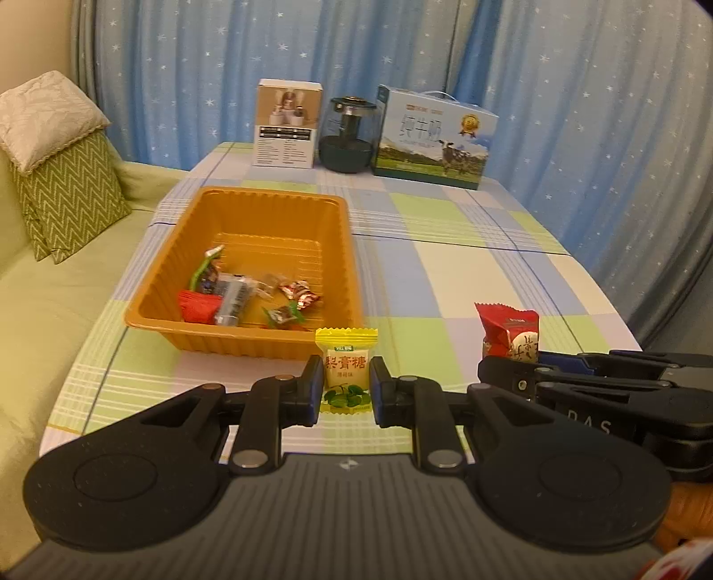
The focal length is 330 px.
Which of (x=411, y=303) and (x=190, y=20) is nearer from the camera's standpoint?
(x=411, y=303)

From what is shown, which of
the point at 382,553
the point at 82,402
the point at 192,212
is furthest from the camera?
the point at 192,212

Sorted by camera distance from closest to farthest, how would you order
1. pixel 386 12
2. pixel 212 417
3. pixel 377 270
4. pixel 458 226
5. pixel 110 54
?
pixel 212 417 < pixel 377 270 < pixel 458 226 < pixel 386 12 < pixel 110 54

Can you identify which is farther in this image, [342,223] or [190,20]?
[190,20]

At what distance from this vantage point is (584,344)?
0.398 meters

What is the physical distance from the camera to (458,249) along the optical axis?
53.8 cm

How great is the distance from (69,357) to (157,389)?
607mm

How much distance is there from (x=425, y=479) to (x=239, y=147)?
0.873m

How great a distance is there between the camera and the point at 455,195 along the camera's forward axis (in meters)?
0.727

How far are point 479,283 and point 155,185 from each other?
1.134 metres

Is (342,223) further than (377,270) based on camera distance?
No

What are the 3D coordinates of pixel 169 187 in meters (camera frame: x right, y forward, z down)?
(-0.647, 1.050, -0.345)

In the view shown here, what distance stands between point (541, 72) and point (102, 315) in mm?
1135

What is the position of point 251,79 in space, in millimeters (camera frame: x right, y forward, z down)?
(-310, 898, -654)

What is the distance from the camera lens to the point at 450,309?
1.375ft

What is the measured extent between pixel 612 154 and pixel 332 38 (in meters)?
0.972

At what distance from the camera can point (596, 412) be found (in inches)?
3.53

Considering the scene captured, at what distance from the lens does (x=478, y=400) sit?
8.5 cm

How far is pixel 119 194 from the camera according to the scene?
39.35 inches

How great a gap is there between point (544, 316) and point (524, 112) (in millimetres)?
697

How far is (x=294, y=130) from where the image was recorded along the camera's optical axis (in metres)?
0.648

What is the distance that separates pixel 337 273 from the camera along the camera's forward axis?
371mm

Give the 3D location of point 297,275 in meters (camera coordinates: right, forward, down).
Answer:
(-0.065, 0.424, -0.010)
